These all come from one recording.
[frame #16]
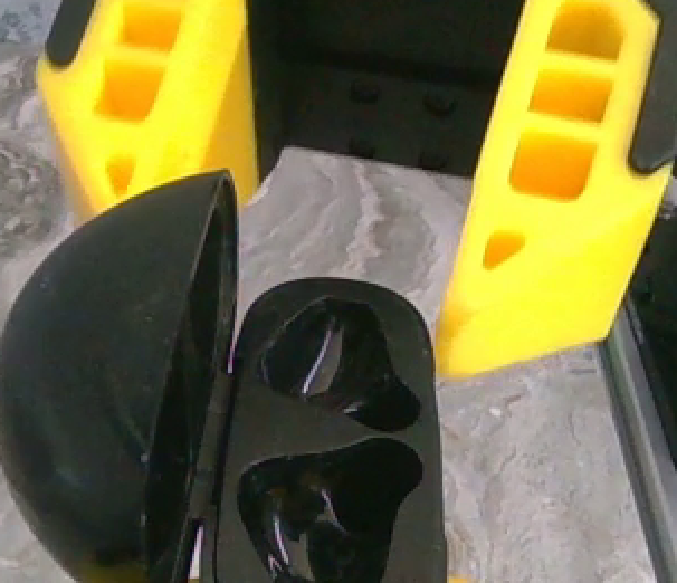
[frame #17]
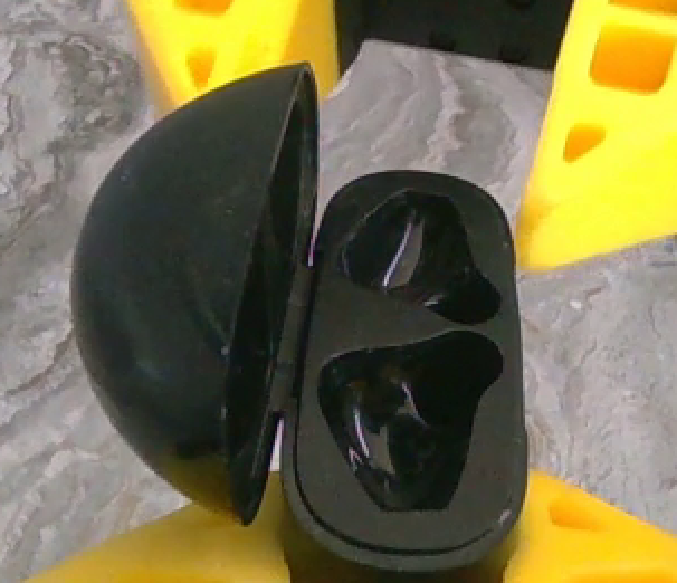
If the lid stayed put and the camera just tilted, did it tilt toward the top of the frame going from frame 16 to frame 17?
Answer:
no
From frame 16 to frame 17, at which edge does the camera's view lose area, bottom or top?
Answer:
top
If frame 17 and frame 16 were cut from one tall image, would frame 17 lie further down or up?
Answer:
down
